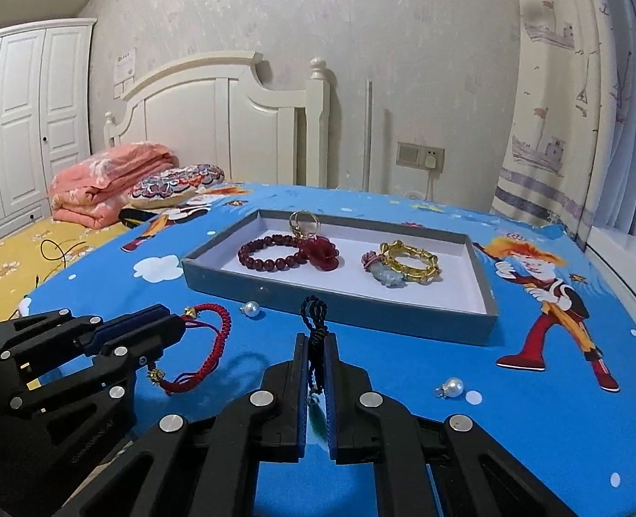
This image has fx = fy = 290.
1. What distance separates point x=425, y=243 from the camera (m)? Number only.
0.348
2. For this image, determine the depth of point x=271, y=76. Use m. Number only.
1.013
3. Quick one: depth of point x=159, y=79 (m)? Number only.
1.119
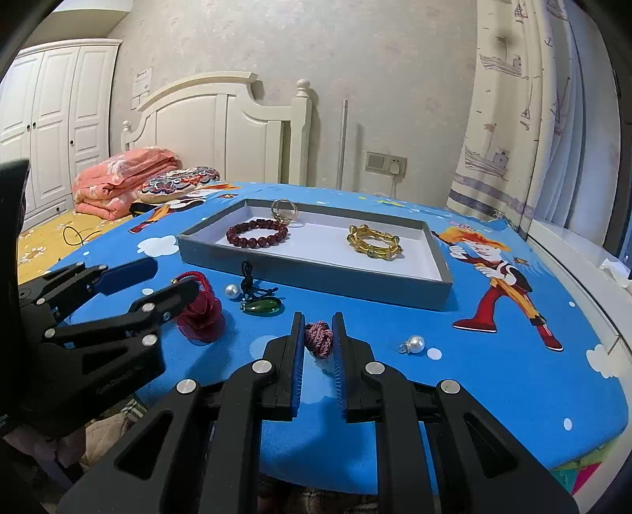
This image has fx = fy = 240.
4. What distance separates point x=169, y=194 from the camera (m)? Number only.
0.770
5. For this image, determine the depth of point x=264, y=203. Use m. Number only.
0.383
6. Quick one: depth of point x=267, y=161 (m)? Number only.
1.063
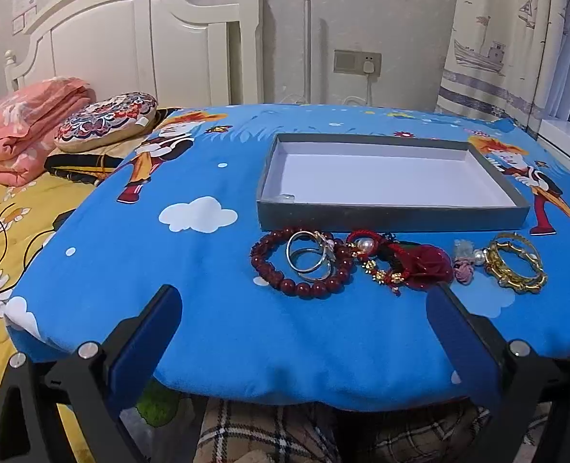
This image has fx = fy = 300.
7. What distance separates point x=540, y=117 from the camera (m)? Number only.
0.436
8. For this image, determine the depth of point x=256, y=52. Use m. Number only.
0.895
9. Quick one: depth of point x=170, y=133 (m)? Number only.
0.482
